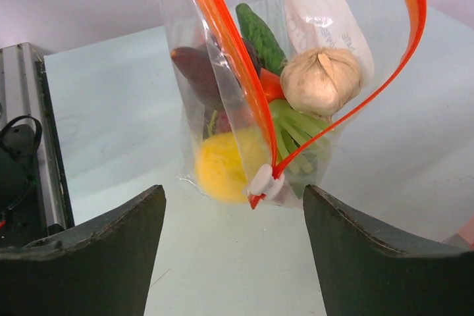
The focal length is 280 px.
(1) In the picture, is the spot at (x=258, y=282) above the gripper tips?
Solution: No.
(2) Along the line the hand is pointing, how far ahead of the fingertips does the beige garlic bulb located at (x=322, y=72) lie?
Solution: 0.063 meters.
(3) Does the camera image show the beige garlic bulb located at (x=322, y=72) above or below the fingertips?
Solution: Above.
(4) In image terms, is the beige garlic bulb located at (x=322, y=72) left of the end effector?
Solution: No.
